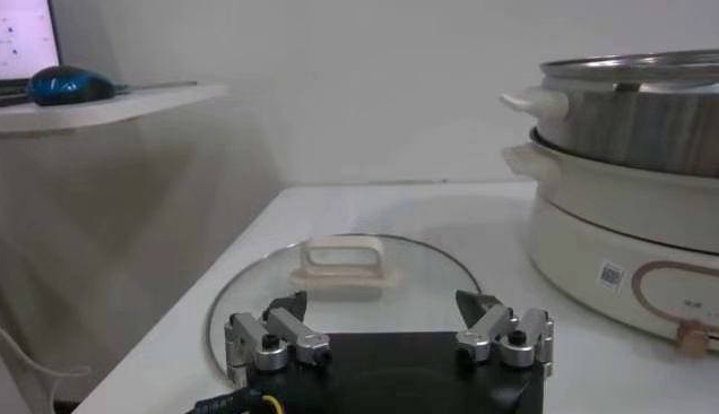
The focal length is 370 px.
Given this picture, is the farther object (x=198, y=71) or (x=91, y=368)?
(x=91, y=368)

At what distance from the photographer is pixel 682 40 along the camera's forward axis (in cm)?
58.3

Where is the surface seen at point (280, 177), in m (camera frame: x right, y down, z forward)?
(-0.157, -0.060, 0.744)

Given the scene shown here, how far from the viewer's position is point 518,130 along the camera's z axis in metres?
0.666

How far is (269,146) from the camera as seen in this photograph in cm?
72.6

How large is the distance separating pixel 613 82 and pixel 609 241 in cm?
12.8

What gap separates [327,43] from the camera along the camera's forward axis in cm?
65.0

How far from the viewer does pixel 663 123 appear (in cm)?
25.4

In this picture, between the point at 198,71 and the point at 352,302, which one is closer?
the point at 352,302

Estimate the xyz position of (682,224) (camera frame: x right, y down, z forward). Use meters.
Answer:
(0.235, 0.013, 0.265)

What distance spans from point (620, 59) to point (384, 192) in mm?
394

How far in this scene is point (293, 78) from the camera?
677 mm

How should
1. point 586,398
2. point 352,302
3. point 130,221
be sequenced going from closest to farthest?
point 586,398 → point 352,302 → point 130,221

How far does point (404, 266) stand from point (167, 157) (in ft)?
1.843

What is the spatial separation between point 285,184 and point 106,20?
436mm

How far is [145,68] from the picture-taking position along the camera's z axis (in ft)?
2.295

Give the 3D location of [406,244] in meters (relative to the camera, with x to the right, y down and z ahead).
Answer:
(0.062, 0.050, 0.490)

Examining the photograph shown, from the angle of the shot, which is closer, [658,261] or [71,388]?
[658,261]

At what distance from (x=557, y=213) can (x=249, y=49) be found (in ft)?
1.892

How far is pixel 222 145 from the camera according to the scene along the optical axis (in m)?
0.733

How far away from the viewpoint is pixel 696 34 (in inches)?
22.76

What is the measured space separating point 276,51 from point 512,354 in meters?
0.650

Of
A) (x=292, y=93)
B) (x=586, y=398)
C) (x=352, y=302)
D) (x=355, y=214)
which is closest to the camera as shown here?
(x=586, y=398)
